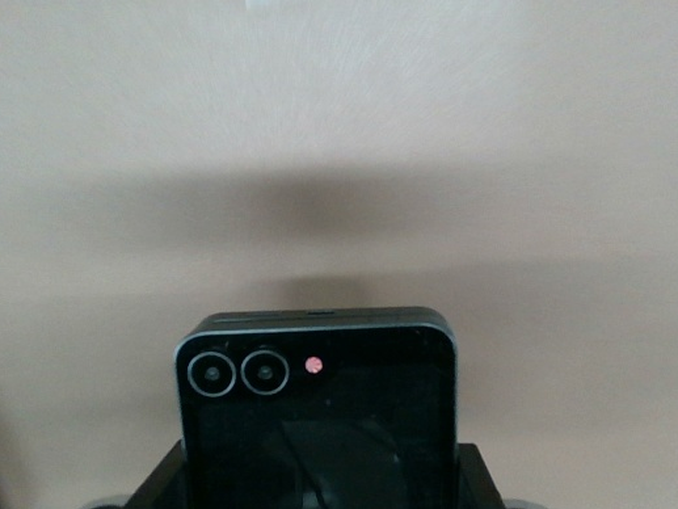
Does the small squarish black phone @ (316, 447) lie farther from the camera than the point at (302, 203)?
No.
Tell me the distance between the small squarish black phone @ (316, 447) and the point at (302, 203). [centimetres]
10.3 centimetres.
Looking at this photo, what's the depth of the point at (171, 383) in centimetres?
22.4 centimetres.
